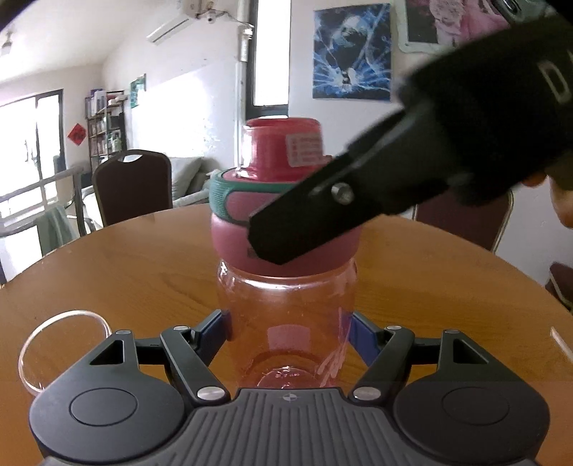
the spot at (x=469, y=369) depth value (cm) = 6
depth of the spot at (x=279, y=350) (cm) = 11
farther of the spot at (x=504, y=293) and the spot at (x=327, y=100) = spot at (x=327, y=100)
